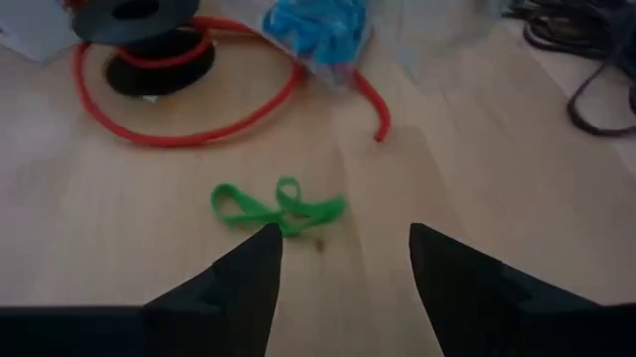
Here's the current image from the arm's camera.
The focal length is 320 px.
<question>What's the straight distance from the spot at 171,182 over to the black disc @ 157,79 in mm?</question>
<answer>Taking depth into account, the spot at 171,182 and the black disc @ 157,79 are 74 mm apart.</answer>
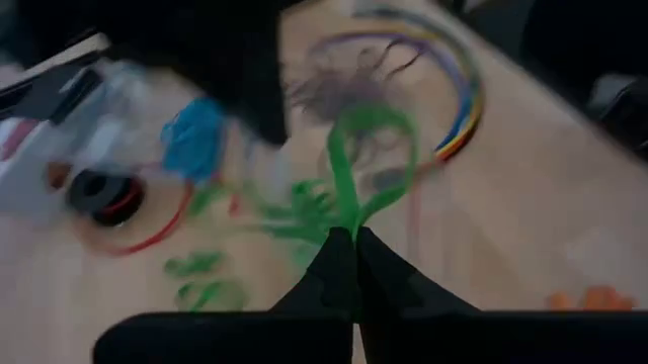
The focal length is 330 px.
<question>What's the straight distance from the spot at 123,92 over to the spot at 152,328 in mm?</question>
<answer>Taking depth into account, the spot at 123,92 and the spot at 152,328 are 412 mm apart.</answer>
